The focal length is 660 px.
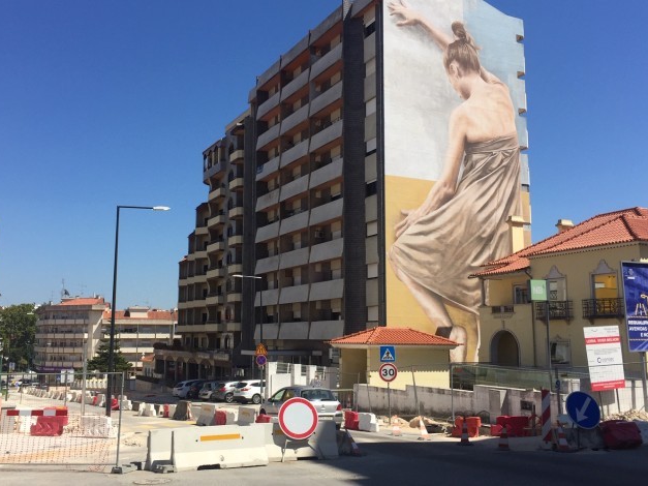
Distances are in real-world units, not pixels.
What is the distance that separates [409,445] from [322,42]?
38782mm

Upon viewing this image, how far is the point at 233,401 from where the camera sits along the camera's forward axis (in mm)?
40869

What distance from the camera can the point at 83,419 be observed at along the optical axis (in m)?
22.3

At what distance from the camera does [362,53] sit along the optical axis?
47144 mm

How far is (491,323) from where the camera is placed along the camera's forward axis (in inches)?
1460

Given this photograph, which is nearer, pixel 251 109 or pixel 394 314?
pixel 394 314

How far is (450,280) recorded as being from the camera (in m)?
44.6

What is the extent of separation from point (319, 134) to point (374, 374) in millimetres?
22780

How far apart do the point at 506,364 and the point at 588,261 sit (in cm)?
959

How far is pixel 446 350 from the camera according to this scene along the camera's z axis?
32.5 meters

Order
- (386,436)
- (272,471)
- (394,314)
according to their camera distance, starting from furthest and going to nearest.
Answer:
(394,314)
(386,436)
(272,471)

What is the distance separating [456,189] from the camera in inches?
1819

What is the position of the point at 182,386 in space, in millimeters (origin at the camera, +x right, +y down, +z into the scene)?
(-10443, 10553, 48188)

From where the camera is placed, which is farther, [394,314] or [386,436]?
[394,314]

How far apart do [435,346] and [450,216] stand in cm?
1546

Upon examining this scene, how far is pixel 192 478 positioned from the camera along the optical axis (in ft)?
41.5

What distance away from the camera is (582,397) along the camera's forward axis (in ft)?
53.2

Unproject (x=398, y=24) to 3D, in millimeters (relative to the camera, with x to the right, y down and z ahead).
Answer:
(5138, -15123, 45690)

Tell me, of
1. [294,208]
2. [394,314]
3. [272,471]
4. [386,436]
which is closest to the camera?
[272,471]

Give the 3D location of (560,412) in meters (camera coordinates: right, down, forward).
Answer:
(6.94, 4.96, 19.53)

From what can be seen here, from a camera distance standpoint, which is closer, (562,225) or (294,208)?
(562,225)

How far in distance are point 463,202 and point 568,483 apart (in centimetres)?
3545

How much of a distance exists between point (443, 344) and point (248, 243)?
30.9 metres
